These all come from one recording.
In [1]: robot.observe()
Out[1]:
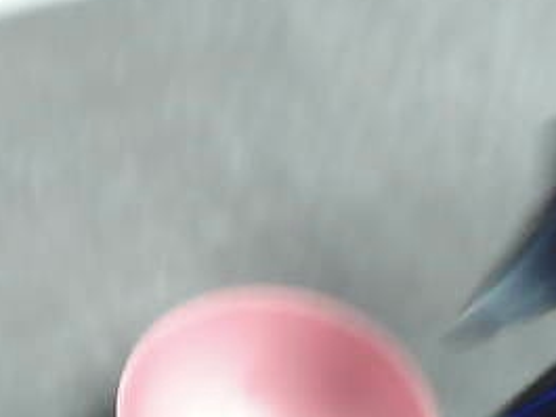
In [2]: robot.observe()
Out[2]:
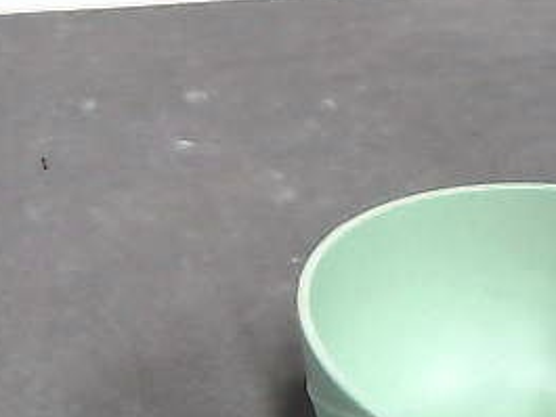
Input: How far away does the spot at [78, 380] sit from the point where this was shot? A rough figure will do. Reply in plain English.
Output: Looking through the camera, the spot at [78, 380] is about 34 cm away.
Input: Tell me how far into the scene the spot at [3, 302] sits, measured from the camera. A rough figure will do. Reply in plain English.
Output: The camera sees the spot at [3, 302] at a depth of 38 cm.
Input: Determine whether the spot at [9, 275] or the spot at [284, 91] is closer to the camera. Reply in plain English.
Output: Weighing the spot at [9, 275] against the spot at [284, 91] for camera distance, the nearer is the spot at [9, 275].
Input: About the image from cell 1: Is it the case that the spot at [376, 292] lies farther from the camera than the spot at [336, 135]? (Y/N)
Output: N.
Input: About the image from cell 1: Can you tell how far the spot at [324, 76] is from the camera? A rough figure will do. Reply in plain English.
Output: The z-distance from the camera to the spot at [324, 76] is 86 cm.
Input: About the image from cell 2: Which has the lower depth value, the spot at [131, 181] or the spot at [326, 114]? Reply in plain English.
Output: Of the spot at [131, 181] and the spot at [326, 114], the one in front from the camera's view is the spot at [131, 181].
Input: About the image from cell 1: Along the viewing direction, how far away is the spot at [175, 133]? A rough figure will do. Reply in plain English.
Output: The distance between the camera and the spot at [175, 133] comes out to 76 cm.
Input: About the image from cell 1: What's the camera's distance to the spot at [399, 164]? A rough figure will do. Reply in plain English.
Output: The spot at [399, 164] is at a depth of 77 cm.
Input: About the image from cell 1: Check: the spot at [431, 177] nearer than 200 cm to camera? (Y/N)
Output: Y.
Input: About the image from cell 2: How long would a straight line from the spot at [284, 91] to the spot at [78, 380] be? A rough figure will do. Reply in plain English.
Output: From the spot at [284, 91] to the spot at [78, 380] it is 30 cm.
